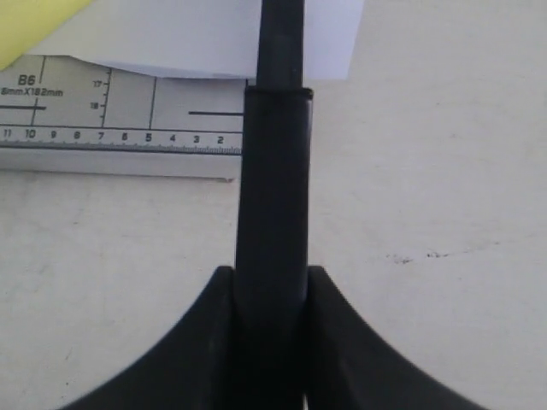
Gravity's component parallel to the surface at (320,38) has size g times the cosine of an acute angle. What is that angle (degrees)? 62 deg
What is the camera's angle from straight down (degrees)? 8 deg
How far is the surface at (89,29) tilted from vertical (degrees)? 87 deg
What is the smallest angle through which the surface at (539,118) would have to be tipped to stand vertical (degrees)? 90 deg
